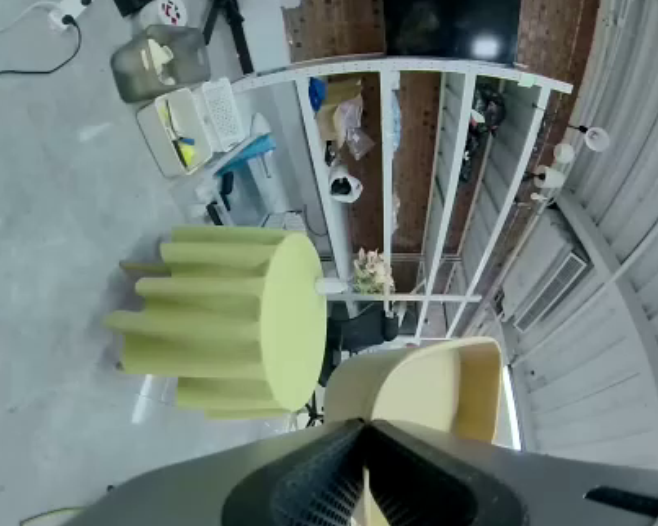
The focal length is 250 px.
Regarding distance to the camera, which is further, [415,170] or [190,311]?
[415,170]

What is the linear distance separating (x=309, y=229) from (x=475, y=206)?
1.851 m

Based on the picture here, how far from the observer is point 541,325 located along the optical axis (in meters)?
2.433

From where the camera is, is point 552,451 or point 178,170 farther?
point 552,451

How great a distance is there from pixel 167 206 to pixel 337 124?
103.6 cm

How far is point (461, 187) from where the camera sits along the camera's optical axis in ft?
7.495

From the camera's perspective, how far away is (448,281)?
3.357 m

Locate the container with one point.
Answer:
(435,379)

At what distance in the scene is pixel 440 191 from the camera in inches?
79.07

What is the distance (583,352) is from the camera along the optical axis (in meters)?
1.601

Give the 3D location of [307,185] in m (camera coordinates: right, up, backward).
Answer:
(-0.224, 0.800, -2.563)

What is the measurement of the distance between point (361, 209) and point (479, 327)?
9.758 feet

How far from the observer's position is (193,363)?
62.6cm

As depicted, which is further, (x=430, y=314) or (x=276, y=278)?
(x=430, y=314)

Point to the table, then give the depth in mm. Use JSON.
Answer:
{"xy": [278, 320], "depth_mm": 705}

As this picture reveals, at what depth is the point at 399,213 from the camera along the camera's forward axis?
268.2cm

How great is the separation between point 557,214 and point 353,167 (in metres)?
2.217

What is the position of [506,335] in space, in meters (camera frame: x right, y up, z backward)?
(2.722, -1.051, -3.092)

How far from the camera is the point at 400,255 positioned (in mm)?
3068
